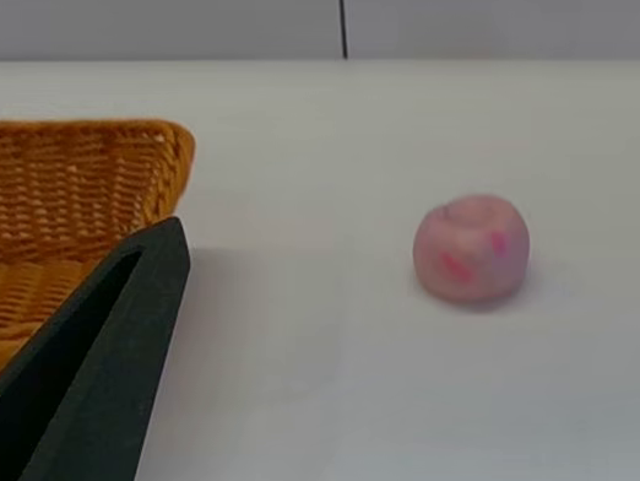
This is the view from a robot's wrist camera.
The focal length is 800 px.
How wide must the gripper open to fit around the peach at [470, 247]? 6.2 centimeters
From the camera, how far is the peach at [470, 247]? 40.7 centimeters
